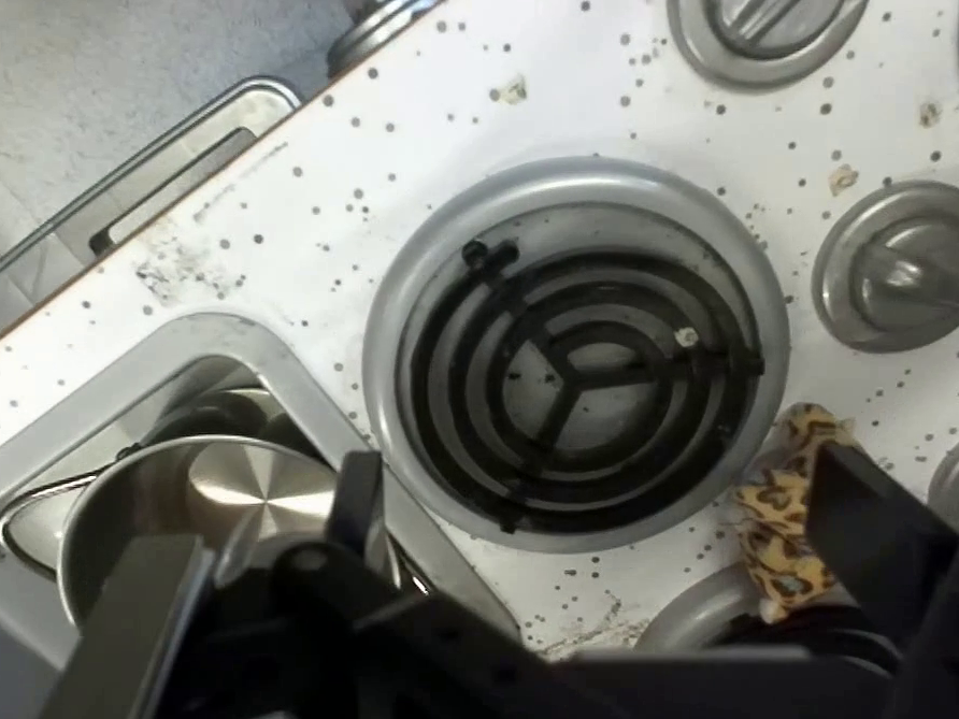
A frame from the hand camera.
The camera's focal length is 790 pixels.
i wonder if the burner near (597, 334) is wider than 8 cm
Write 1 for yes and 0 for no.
1

